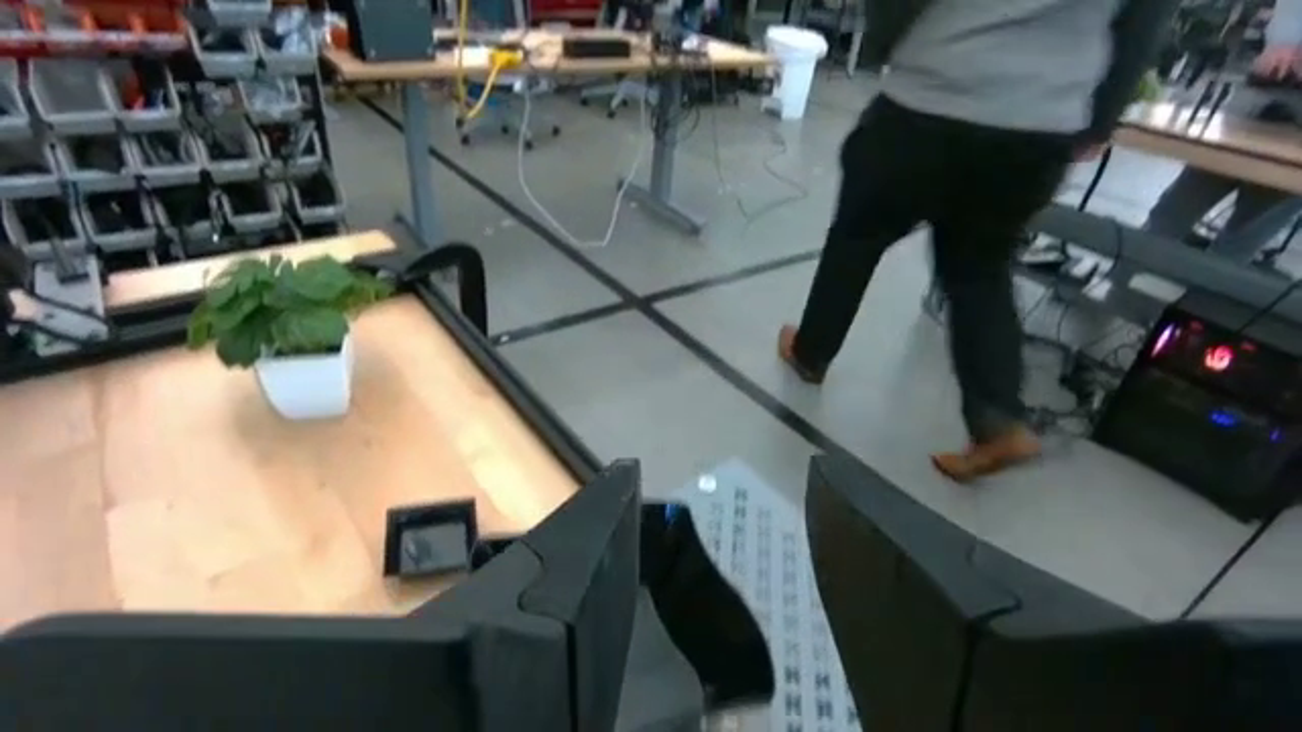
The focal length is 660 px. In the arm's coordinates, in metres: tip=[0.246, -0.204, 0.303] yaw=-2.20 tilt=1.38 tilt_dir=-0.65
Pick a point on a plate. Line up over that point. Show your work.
Plate: pixel (702, 611)
Spot straight below the gripper: below the image
Error right in the image ≈ 0.017 m
Error up in the image ≈ 0.074 m
Image right, in the arm's axes = (cos(yaw), sin(yaw)) = (cos(-2.20), sin(-2.20)) = (-0.589, -0.808)
Image up, in the arm's axes = (-sin(yaw), cos(yaw)) = (0.808, -0.589)
Move = error right × image right + error up × image up = 0.017 × (-0.589, -0.808) + 0.074 × (0.808, -0.589) = (0.050, -0.057) m
Target = tip + move = (0.246, -0.204) + (0.050, -0.057) = (0.296, -0.261) m
Length of the move = √(0.050² + (-0.057)²) = 0.076 m
Lined up already (within 0.02 m)? 0.076 ≥ 0.02, so no
